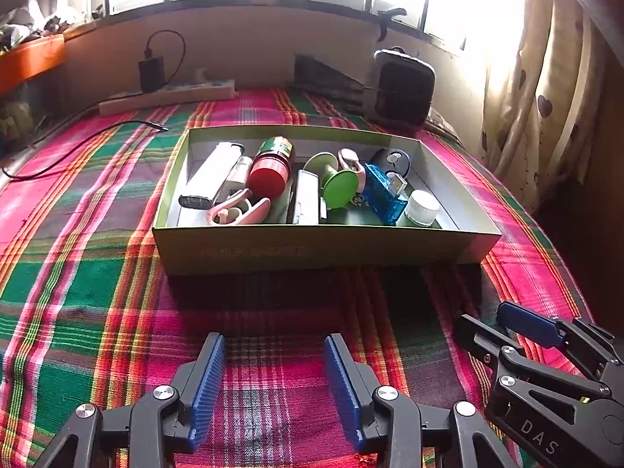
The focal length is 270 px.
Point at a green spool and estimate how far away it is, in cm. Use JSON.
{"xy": [338, 183], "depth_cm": 18.2}
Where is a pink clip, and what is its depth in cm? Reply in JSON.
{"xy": [238, 210], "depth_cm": 16.9}
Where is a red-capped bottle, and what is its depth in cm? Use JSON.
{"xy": [271, 168], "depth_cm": 18.0}
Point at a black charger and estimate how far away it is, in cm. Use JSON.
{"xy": [151, 74], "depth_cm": 35.7}
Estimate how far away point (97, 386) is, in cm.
10.5
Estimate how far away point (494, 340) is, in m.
0.11
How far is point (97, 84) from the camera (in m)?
0.40
